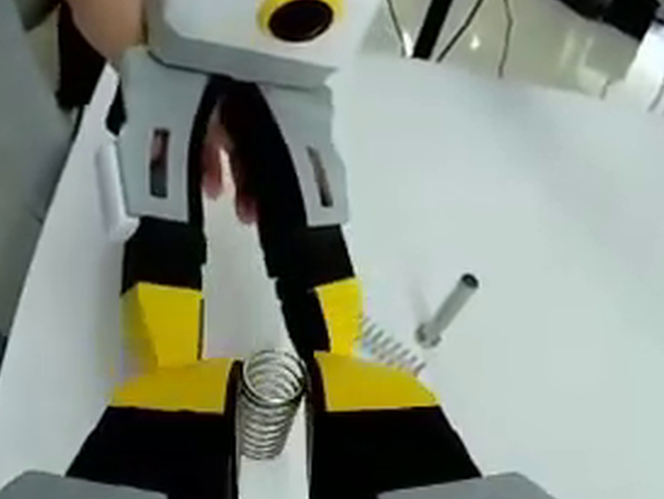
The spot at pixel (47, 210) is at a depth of 31.2cm.
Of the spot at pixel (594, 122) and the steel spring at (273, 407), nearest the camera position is the steel spring at (273, 407).
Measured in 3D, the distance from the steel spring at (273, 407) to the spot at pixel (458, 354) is 21.6cm.
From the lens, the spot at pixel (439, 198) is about 41.9cm away.
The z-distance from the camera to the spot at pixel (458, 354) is 31.8cm.
